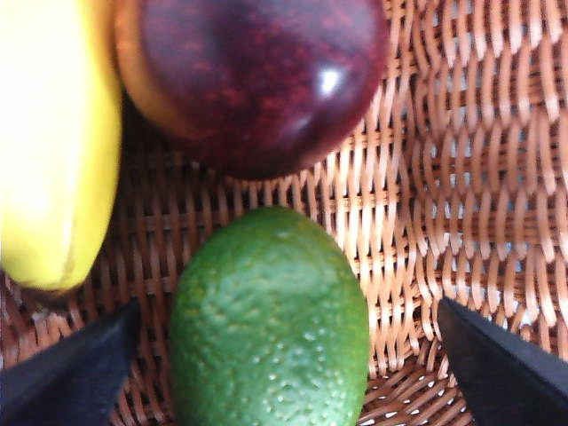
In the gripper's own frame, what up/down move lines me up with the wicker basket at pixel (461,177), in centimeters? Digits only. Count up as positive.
3.4
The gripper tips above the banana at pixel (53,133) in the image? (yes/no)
no
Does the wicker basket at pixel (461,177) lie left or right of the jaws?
right
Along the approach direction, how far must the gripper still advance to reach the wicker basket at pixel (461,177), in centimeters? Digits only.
2.7
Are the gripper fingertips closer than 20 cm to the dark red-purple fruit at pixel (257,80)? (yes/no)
yes
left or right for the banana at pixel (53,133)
left
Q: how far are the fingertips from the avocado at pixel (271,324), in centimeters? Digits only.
2.5
